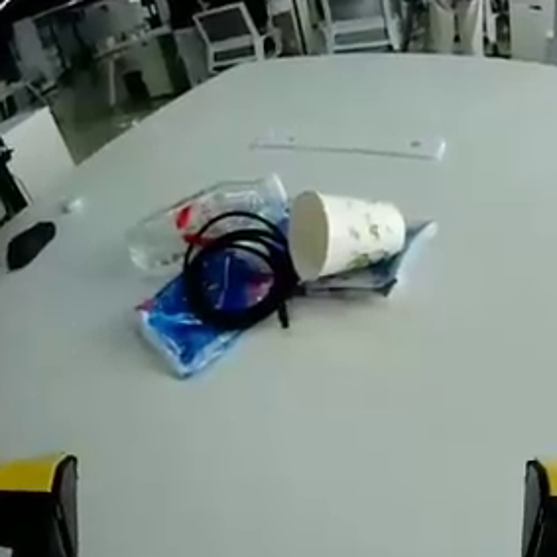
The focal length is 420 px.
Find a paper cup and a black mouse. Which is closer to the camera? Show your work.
Paper cup: pixel (339, 233), depth ≈ 30.6 cm
Black mouse: pixel (28, 243), depth ≈ 54.9 cm
Compare the depths: 30.6 < 54.9
Answer: paper cup
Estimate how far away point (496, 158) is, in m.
0.48
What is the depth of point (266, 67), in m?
1.07
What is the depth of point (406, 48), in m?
2.56
